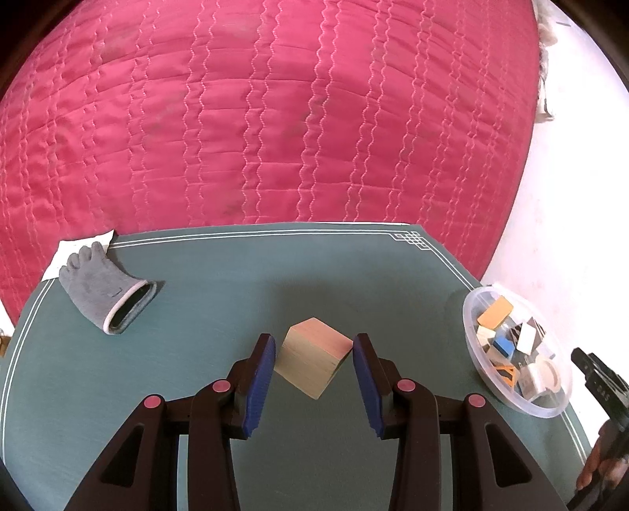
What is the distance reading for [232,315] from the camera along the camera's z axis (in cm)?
24.7

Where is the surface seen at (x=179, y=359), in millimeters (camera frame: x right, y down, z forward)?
(-128, 77, 191)

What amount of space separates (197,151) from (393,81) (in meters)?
0.368

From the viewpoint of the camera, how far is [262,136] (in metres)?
0.336

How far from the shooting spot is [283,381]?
197mm

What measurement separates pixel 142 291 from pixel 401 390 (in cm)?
27.8

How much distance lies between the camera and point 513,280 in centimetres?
70.5

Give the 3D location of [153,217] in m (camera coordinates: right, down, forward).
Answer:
(-0.279, -0.101, 0.341)

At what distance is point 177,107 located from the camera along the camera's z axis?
25.7cm

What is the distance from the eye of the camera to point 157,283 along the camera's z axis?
0.857 ft

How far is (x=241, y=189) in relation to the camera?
1.238 feet

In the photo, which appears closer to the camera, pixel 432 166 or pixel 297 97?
pixel 297 97

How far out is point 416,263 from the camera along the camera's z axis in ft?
1.283

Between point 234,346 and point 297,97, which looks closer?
point 234,346

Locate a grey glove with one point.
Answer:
[102,293]

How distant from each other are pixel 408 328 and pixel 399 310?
2.8cm

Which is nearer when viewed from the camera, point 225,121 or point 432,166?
point 225,121

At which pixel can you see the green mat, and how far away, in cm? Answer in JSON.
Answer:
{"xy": [220, 282], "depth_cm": 28.3}

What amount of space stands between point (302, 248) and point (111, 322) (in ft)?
0.934

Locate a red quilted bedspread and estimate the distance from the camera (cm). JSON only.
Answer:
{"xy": [275, 117], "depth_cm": 32.3}

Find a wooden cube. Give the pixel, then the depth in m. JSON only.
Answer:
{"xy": [312, 356], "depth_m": 0.110}
